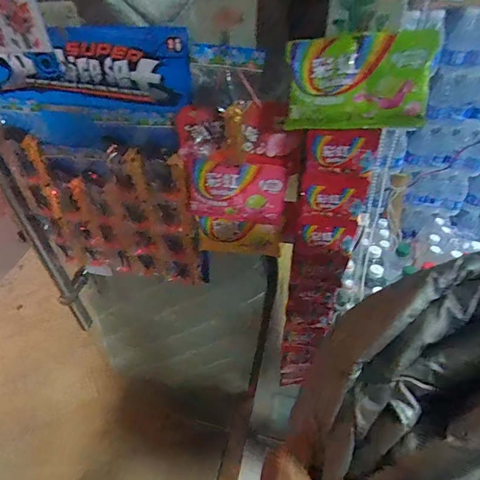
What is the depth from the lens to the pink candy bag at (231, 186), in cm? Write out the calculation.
Opposite edges: (189, 185), (285, 195)
True span across the view ~ 16.1 cm
Span in pixels = sqrt((285 - 189)**2 + (195 - 185)**2) = 97 px
Focal length ~ 360 px
Depth = focal length * true span / span in pixels = 360 * 16.1 / 97 = 59.8 cm
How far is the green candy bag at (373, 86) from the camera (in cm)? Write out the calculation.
Opposite edges: (285, 52), (440, 49)
True span across the view ~ 19.0 cm
Span in pixels = sqrt((440 - 285)**2 + (52 - 49)**2) = 155 px
Depth = focal length * true span / span in pixels = 360 * 19.0 / 155 = 44.1 cm
